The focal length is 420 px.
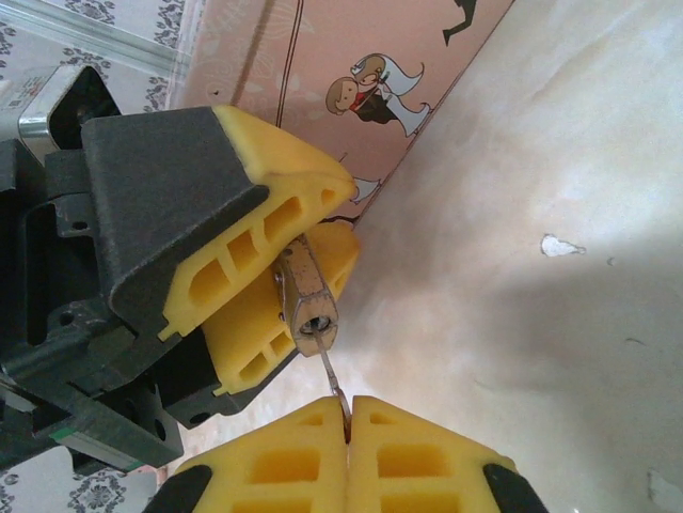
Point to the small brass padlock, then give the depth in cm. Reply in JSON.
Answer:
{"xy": [304, 289], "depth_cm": 10.1}

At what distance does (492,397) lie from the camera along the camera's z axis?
0.375ft

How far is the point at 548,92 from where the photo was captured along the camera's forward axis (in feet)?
0.374

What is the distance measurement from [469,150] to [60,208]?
11.7 centimetres

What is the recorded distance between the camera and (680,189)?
0.083 m

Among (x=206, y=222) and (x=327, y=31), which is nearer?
(x=206, y=222)

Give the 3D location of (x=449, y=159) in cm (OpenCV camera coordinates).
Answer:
(3.8, -3.5, 14.6)

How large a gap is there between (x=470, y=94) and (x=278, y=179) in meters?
0.084

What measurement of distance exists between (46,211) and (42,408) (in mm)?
44

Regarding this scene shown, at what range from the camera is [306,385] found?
216mm

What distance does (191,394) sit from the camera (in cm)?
11.6

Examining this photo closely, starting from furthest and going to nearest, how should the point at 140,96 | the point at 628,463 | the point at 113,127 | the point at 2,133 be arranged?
1. the point at 140,96
2. the point at 2,133
3. the point at 113,127
4. the point at 628,463

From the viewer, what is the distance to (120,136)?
102 millimetres

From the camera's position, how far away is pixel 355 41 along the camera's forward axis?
123mm

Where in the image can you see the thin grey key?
[330,372]

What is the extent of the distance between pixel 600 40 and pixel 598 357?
0.252 ft

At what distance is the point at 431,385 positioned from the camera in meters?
0.135

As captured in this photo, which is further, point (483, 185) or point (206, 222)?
point (483, 185)

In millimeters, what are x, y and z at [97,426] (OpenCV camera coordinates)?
(-56, 38, 95)
